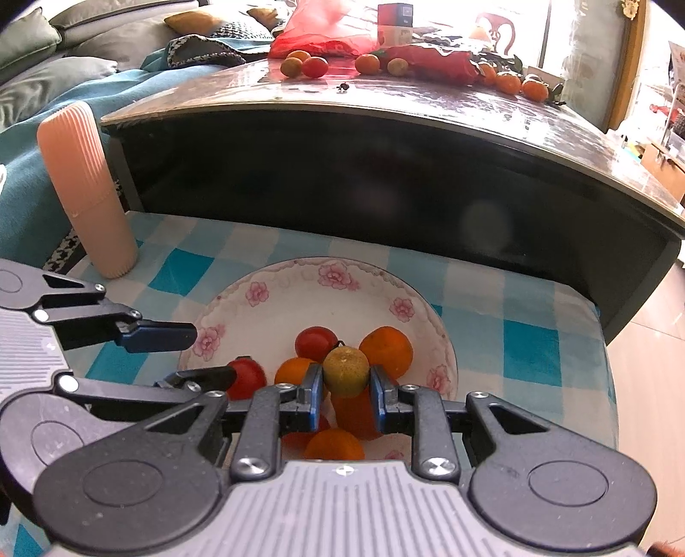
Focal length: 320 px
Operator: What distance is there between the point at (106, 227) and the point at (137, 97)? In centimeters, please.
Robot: 24 cm
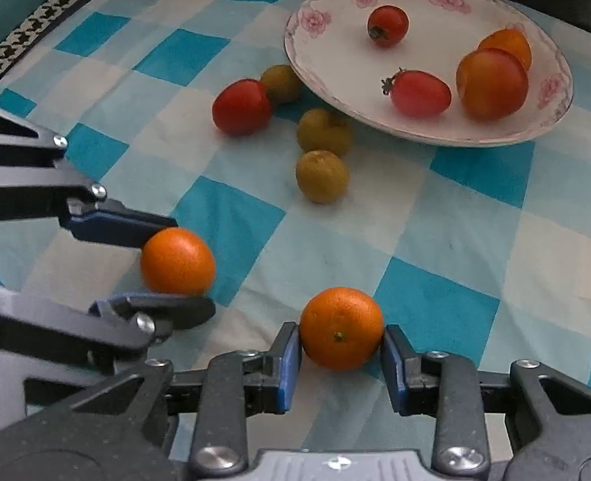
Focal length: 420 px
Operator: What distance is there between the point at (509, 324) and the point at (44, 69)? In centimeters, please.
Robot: 38 cm
